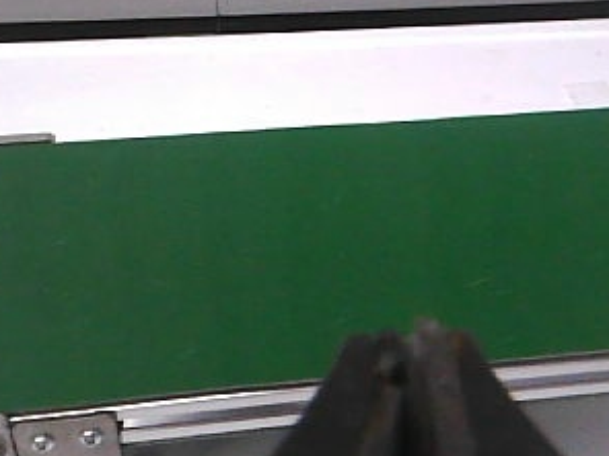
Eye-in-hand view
Please tell me whether the spot at pixel 457,272 or the spot at pixel 412,407 is farther from the camera. The spot at pixel 457,272.
What distance is the spot at pixel 27,206 from the camera at? A rough figure will do. Write numbers in words. Four hundred thirty-four millimetres.
Estimate the real-world distance between the spot at pixel 457,272 and the spot at pixel 307,311. A rough figure will do. Write numbers in words. Sixty-three millimetres.
Judging from the image, how far is the spot at pixel 412,407 from the spot at pixel 5,385? A rough figure will do. Write numbers in words. Two hundred eighty-three millimetres.
Between the spot at pixel 27,206 and the spot at pixel 276,413, how far is it? A rough figure will do. Write numbers in words. One hundred forty-five millimetres.
Say the depth of the spot at pixel 5,385. A rough figure will do. Write numbers in words. Three hundred sixty-five millimetres.
Find the depth of the spot at pixel 276,413. A rough figure will do. Write numbers in words. Three hundred sixty-seven millimetres.
Estimate depth: the spot at pixel 93,282. A rough figure will do. Write numbers in words. Four hundred millimetres.
